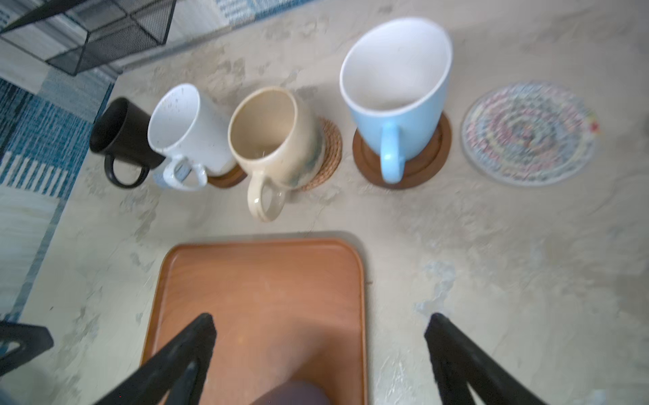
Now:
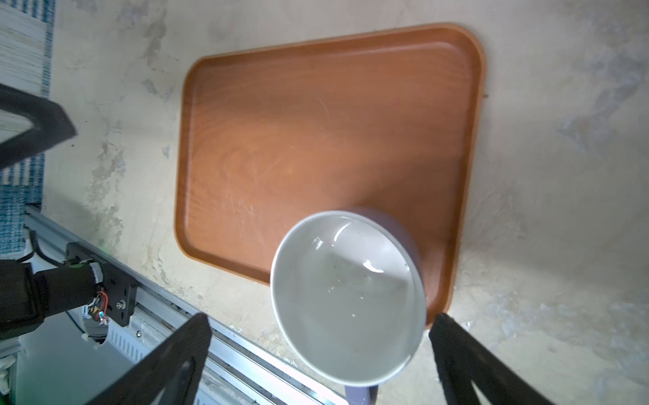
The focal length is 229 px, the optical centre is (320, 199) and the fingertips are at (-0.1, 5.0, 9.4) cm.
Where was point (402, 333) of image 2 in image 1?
out of view
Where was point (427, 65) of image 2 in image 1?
[331, 259]
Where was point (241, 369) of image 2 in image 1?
out of view
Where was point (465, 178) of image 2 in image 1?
[363, 352]
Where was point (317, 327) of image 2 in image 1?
out of view
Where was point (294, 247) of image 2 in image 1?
out of view
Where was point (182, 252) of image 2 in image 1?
out of view
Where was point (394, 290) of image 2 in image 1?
out of view
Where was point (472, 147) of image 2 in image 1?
[363, 327]
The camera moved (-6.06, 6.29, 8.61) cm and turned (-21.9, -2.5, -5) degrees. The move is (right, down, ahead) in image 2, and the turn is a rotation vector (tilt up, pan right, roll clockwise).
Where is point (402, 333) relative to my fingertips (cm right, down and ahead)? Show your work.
In image 1: out of view, so can't triangulate
Depth by eye ≈ 12.7 cm
Right of the camera ≈ 4.6 cm
Down from the camera ≈ 7.0 cm
From the fingertips = (right, down, depth) - fingertips = (4.6, 7.0, 12.7) - (-0.1, 5.0, 9.4) = (4.7, 2.0, 3.3) cm
If I closed now, would that point be between the fingertips? no
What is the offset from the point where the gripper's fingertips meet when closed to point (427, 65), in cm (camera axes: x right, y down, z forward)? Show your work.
In image 1: (331, 259)
Lens distortion: small, but non-square pixels can throw off triangulation
Depth by eye ≈ 18.0 cm
Right of the camera ≈ 8.4 cm
Down from the camera ≈ -9.9 cm
From the fingertips = (right, down, depth) - fingertips = (8.4, -9.9, 18.0) - (-0.1, 5.0, 9.4) = (8.5, -14.9, 8.6) cm
If I closed now, would that point be between the fingertips? no
